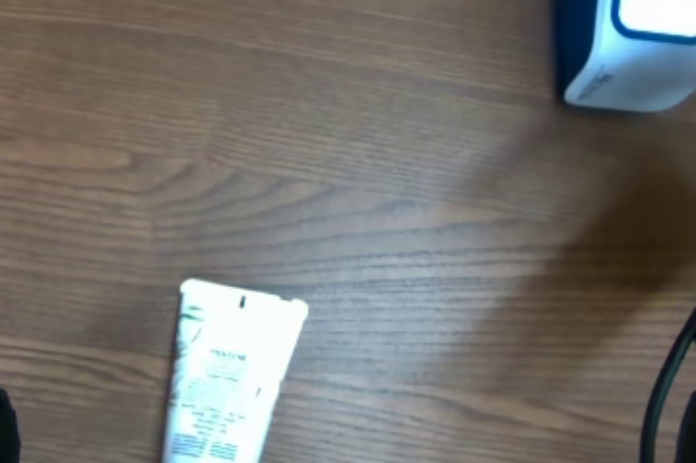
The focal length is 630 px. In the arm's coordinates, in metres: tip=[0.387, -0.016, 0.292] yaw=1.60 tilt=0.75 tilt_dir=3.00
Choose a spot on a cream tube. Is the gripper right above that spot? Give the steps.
Cream tube: pixel (239, 328)
Going straight down, the gripper lands at: (257, 391)
Error right in the image ~ -0.013 m
Error up in the image ~ 0.035 m
Image right, in the arm's axes = (cos(yaw), sin(yaw)) = (cos(1.60), sin(1.60)) = (-0.029, 1.000)
Image up, in the arm's axes = (-sin(yaw), cos(yaw)) = (-1.000, -0.029)
Move = error right * image right + error up * image up = -0.013 * (-0.029, 1.000) + 0.035 * (-1.000, -0.029) = (-0.035, -0.014) m
New position = tip + move = (0.387, -0.016) + (-0.035, -0.014) = (0.352, -0.030) m
Length of the move = sqrt((-0.035)**2 + (-0.014)**2) = 0.038 m
Lined up (within 0.02 m)? 0.038 >= 0.02, so no
